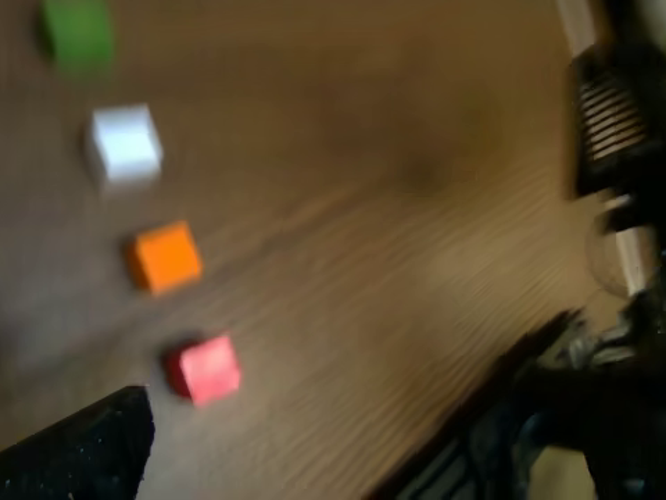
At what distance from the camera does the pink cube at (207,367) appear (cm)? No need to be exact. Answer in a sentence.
The estimated depth of the pink cube at (207,367) from the camera is 23 cm.
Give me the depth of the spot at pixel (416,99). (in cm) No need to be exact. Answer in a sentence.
Along the camera's viewing axis, the spot at pixel (416,99) is 41 cm out.
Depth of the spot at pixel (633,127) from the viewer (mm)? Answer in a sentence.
The estimated depth of the spot at pixel (633,127) from the camera is 220 mm.
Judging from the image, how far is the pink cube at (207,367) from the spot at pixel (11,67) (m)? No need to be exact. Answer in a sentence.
The real-world distance between the pink cube at (207,367) and the spot at pixel (11,67) is approximately 0.17 m.
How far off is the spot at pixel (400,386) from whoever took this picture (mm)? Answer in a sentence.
The camera sees the spot at pixel (400,386) at a depth of 339 mm.
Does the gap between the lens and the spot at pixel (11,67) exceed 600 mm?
No
